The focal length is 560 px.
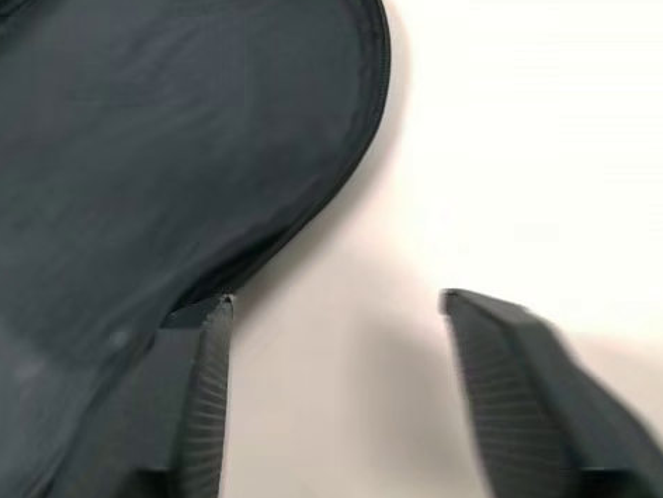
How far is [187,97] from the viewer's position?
0.546 feet

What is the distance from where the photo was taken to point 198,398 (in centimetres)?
6.8

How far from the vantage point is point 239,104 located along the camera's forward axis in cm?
16.3

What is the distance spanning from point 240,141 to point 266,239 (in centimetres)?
3.2

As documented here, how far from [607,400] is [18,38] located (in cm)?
21.2

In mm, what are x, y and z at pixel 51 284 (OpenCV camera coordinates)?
(-77, 10, 146)

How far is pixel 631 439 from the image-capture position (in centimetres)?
6.8

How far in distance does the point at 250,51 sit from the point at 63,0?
8.3 centimetres

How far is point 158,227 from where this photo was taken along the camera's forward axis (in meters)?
0.148

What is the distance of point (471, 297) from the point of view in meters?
0.097

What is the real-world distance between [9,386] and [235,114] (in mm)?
96

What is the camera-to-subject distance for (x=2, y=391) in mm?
133

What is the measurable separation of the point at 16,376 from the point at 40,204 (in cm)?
5.1

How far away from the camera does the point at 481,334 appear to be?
9.0 cm

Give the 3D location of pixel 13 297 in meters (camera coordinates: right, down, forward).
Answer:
(-0.088, 0.013, 0.145)

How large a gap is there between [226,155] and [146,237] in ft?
0.104

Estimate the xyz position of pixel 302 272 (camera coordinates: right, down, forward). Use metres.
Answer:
(-0.008, 0.007, 0.155)

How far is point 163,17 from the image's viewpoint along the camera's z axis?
185 mm
